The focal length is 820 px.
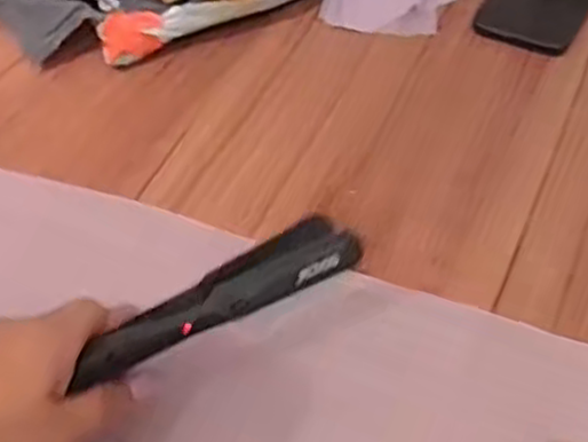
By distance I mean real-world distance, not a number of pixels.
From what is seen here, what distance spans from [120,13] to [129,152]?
0.12 metres

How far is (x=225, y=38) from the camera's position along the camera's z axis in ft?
2.25

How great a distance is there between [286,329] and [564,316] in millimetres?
169

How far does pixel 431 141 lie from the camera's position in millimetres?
591

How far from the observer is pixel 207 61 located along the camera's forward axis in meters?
0.67

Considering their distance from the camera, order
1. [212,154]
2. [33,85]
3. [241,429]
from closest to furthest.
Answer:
[241,429] < [212,154] < [33,85]

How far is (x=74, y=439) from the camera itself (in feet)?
1.36

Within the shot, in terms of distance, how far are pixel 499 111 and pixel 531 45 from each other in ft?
0.27

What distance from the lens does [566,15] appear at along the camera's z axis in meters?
0.66

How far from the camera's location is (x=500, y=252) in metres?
0.53

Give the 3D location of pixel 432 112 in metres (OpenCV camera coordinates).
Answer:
(0.103, -0.080, 0.610)

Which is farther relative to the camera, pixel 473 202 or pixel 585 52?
pixel 585 52

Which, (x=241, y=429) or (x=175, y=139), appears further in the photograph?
(x=175, y=139)

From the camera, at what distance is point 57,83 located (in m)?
0.67

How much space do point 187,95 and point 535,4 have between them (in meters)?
0.29

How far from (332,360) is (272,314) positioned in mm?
50

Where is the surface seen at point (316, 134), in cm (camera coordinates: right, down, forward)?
(1.7, -6.3, 60.8)

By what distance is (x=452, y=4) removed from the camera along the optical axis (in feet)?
2.25

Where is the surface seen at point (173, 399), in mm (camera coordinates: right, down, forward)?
(-69, 103, 480)

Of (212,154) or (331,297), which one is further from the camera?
(212,154)

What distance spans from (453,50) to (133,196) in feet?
0.89

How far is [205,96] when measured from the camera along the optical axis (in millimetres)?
646

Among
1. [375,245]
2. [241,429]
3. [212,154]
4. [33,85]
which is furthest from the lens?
[33,85]
